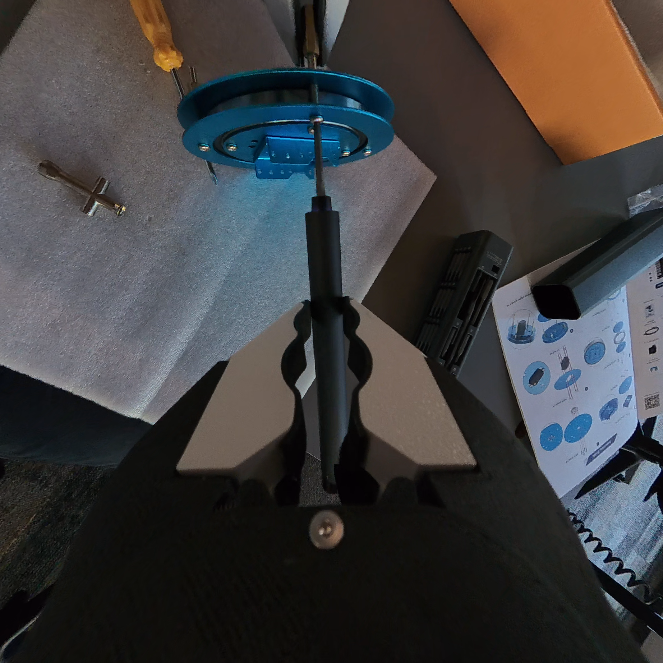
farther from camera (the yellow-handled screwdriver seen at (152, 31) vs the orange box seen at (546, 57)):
The orange box
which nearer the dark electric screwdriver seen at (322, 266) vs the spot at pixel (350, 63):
The dark electric screwdriver seen at (322, 266)
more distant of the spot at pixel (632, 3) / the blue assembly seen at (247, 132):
The spot at pixel (632, 3)
